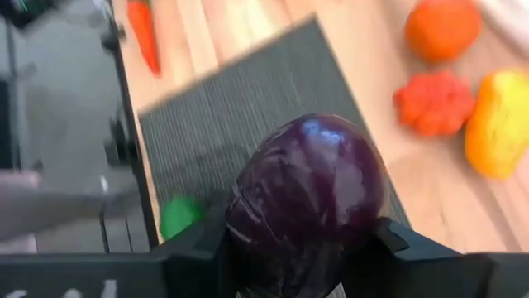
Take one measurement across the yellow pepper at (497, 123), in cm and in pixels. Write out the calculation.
Actual span: about 11.4 cm
Edge pixels: (497, 72), (497, 178)
Span in pixels = 178 - 72 = 106 px
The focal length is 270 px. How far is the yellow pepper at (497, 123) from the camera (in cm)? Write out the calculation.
Distance = focal length * actual span / span in pixels = 270 * 11.4 / 106 = 29.0 cm
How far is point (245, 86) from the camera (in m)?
0.433
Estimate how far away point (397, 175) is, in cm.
34.0
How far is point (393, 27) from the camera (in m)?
0.364
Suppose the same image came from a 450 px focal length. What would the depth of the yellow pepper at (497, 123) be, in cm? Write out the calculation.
Distance = focal length * actual span / span in pixels = 450 * 11.4 / 106 = 48.4 cm
